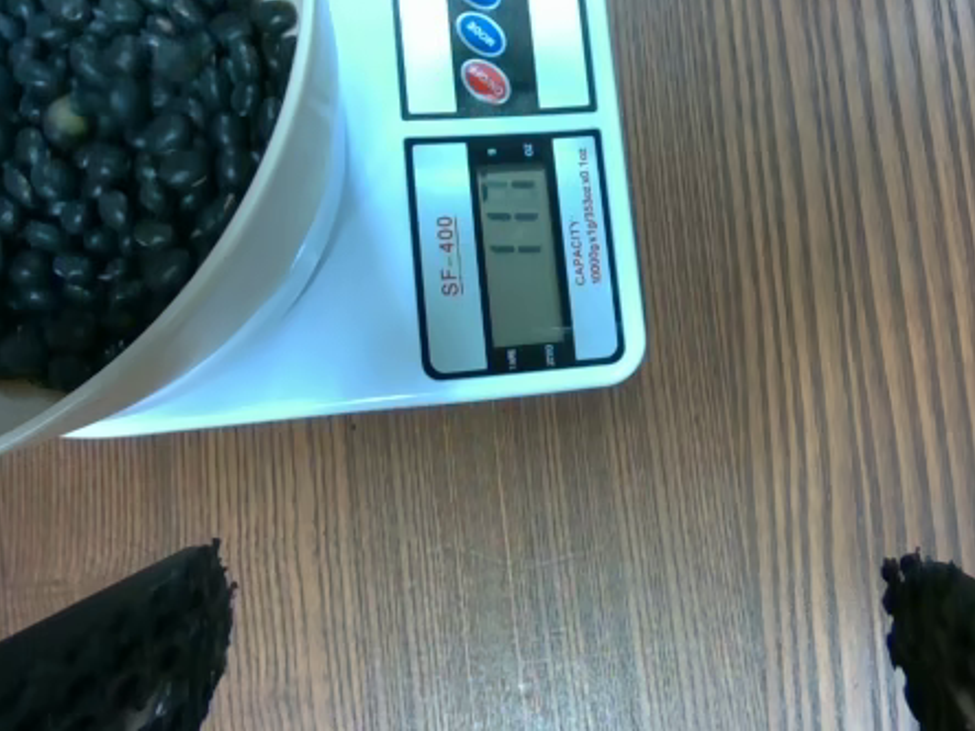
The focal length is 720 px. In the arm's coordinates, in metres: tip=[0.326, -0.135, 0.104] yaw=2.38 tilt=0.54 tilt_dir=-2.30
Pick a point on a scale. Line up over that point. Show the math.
Scale: at (471, 301)
Where the gripper would land: (580, 482)
Error right in the picture ≈ -0.031 m
Error up in the picture ≈ 0.051 m
Picture right, in the arm's axes = (cos(yaw), sin(yaw)) = (cos(2.38), sin(2.38)) = (-0.724, 0.690)
Picture up, in the arm's axes = (-sin(yaw), cos(yaw)) = (-0.690, -0.724)
Move = error right * picture right + error up * picture up = -0.031 * (-0.724, 0.690) + 0.051 * (-0.690, -0.724) = (-0.013, -0.058) m
Target = tip + move = (0.326, -0.135) + (-0.013, -0.058) = (0.313, -0.193) m
Length of the move = sqrt((-0.013)^2 + (-0.058)^2) = 0.059 m
Lined up to begin with (within 0.02 m)? 0.059 >= 0.02, so no
